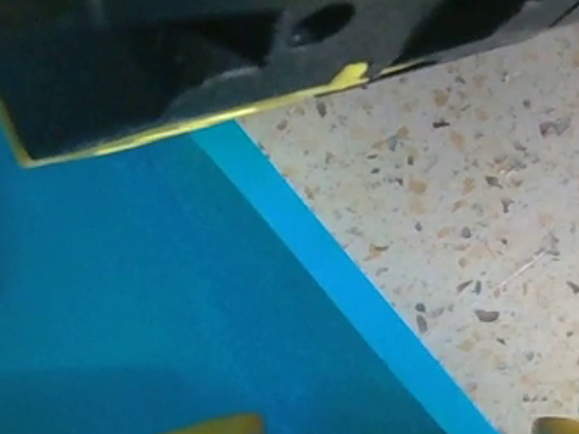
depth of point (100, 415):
11.6 centimeters
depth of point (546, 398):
11.4 centimeters
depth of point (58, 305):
11.9 centimeters
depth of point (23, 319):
11.9 centimeters
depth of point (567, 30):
12.6 centimeters
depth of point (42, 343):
11.9 centimeters
